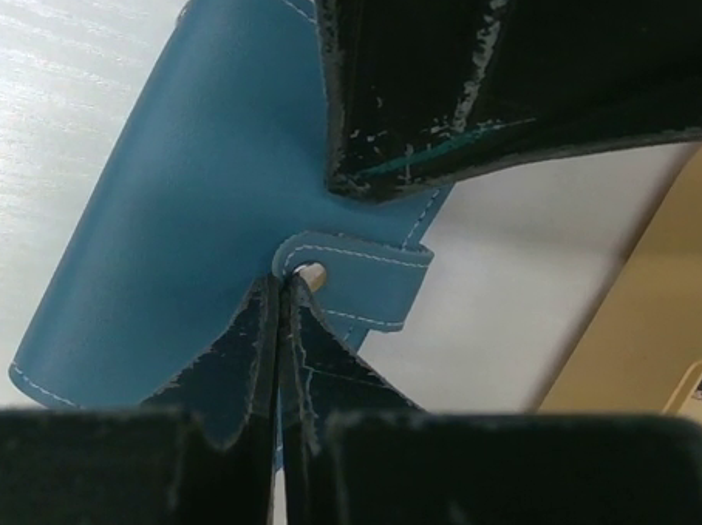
Prompt: To grab the wallet, do I steer left or right? Answer in a sentence.
Response: The answer is left.

Prompt: If we only count the gripper's forward direction, how far is the wallet from the fingertips? Give it in cm. Tell me briefly.
Response: 1.3 cm from the fingertips.

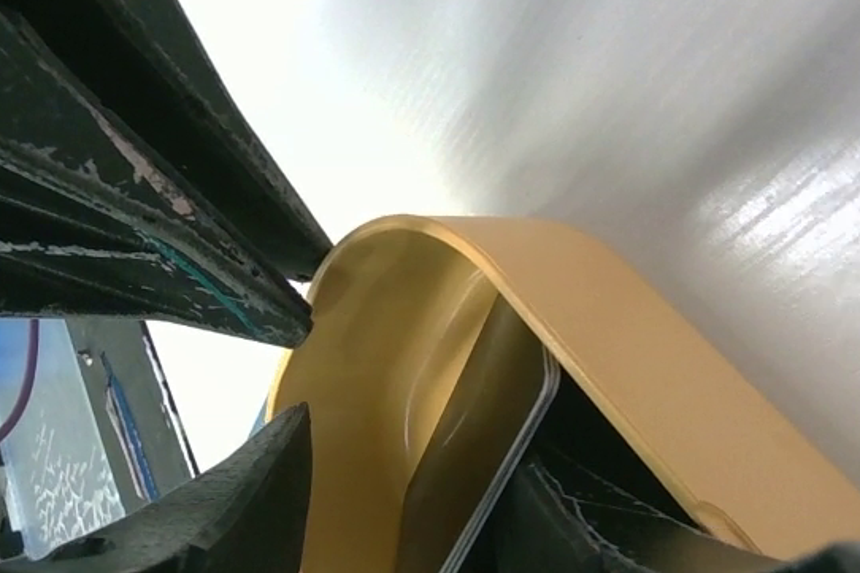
Prompt: If we only count the gripper's forward direction, how far is the tan tray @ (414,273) from the fingertips? Give it in cm. Tell me briefly.
Response: 2.5 cm from the fingertips.

